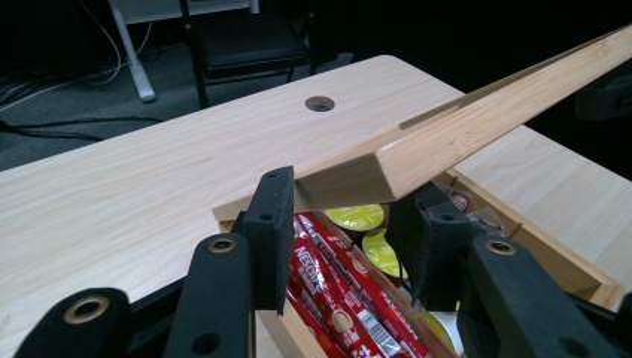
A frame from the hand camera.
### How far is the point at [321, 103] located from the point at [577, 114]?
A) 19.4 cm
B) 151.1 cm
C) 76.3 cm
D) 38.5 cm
D) 38.5 cm

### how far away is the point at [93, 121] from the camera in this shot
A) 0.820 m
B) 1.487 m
B) 1.487 m

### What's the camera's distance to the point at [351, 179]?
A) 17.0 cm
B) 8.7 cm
B) 8.7 cm

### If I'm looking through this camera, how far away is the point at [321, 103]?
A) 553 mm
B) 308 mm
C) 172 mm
A) 553 mm

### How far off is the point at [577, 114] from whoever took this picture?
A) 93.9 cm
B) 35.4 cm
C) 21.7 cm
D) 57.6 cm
C) 21.7 cm

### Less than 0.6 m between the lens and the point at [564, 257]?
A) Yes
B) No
A) Yes

